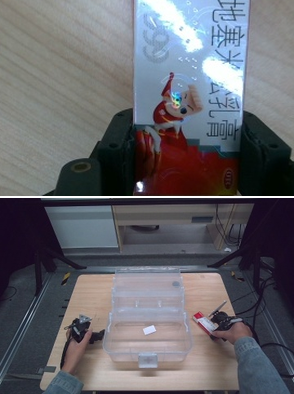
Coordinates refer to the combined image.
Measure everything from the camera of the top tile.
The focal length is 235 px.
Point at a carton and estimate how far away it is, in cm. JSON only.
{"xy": [189, 63], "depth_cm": 8.0}
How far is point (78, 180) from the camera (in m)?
0.064
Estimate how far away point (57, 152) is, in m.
0.112
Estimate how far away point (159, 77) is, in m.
0.081
